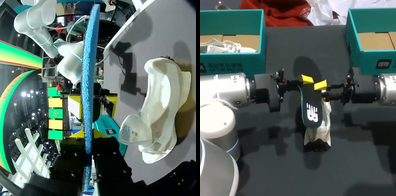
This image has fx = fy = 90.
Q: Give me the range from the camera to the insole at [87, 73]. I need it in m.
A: 0.06 metres
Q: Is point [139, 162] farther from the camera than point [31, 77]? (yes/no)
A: No
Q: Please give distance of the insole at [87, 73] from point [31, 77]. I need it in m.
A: 6.26 metres
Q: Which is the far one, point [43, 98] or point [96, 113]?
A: Point [43, 98]
